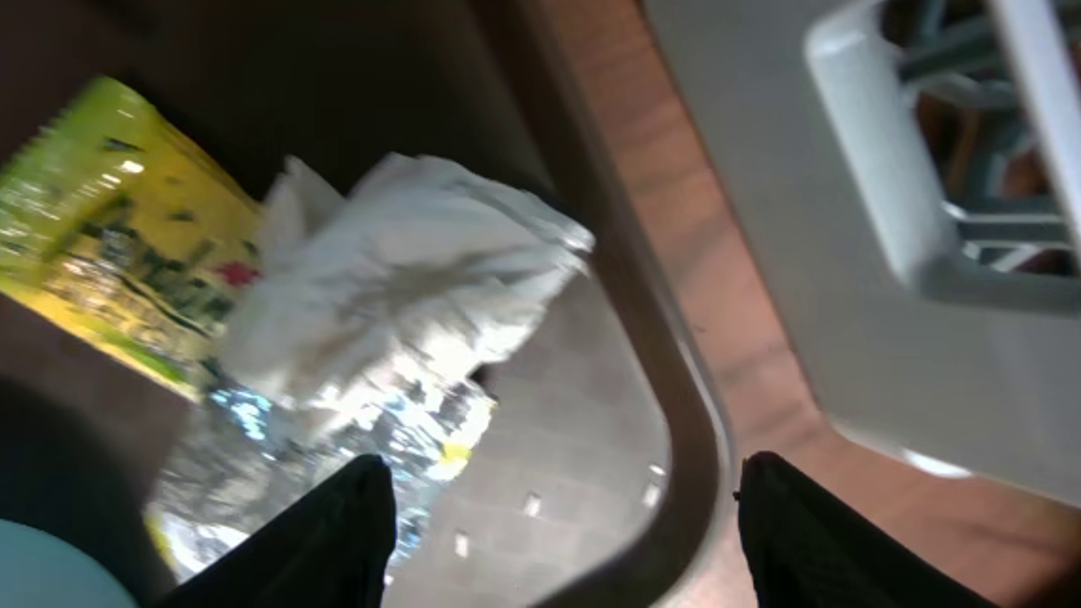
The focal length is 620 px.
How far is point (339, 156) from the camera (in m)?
0.16
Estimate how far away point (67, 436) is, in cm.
15.5
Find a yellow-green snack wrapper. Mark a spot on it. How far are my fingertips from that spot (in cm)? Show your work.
Where the fingertips would meet: pixel (554, 486), depth ≈ 9.5 cm
Yellow-green snack wrapper: pixel (108, 228), depth ≈ 14.6 cm
Ahead = object depth - fingertip depth = 14.6 - 9.5 = 5.1 cm
Right of the fingertips ≈ -10.7 cm
Down from the fingertips ≈ -4.3 cm
Straight-line distance = √(ahead² + right² + down²) = √(5.1² + (-10.7)² + (-4.3)²) = 12.6 cm
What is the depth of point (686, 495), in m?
0.18
